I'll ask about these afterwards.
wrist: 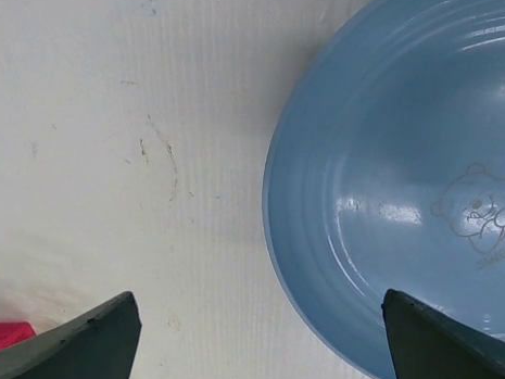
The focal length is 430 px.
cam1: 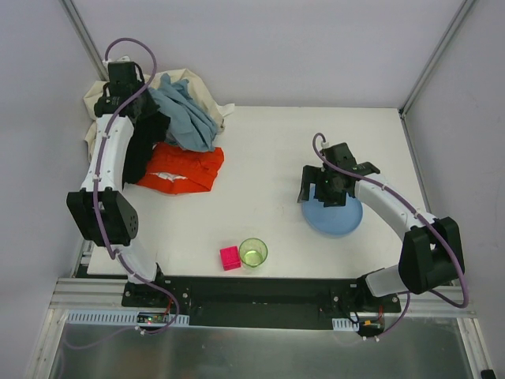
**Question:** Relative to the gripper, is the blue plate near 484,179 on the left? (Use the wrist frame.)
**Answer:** Nope

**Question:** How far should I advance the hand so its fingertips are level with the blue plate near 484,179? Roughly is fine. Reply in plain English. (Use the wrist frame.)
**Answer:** 0.06 meters or so.

